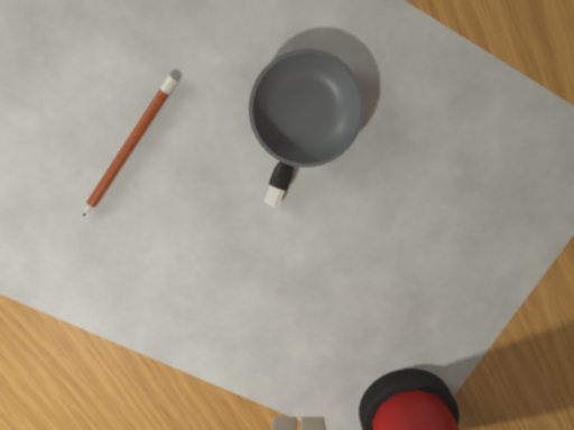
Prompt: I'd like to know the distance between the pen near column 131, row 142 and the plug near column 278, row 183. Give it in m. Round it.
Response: about 0.12 m

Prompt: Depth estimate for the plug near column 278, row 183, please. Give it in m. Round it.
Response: about 0.36 m

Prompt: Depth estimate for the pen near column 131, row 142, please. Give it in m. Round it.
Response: about 0.35 m

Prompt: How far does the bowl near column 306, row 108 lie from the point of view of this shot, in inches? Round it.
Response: about 14 in

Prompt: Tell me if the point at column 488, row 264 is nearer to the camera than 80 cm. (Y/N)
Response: Y

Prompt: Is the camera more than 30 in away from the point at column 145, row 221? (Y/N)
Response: N

